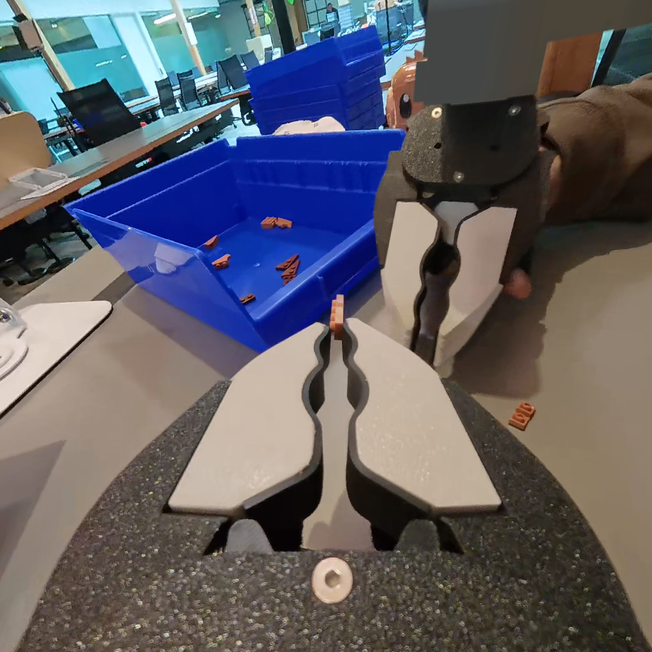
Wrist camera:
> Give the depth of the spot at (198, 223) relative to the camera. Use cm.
roughly 46.3 centimetres
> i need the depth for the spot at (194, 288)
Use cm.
roughly 25.6 centimetres
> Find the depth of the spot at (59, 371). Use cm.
roughly 32.7 centimetres
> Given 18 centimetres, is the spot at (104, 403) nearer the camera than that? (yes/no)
no
